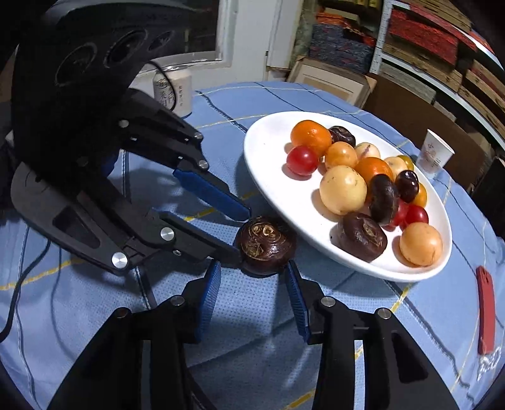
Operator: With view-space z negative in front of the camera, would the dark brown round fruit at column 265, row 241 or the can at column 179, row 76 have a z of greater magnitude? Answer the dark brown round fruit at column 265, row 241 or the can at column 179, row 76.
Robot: the can
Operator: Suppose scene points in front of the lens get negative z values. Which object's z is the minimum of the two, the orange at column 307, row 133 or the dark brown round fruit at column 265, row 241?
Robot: the orange
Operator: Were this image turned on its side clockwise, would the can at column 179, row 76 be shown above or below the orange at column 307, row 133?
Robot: above
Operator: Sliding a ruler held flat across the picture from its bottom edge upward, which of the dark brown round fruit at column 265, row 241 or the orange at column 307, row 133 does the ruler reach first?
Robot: the dark brown round fruit
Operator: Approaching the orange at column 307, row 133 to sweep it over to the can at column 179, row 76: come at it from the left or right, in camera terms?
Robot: right
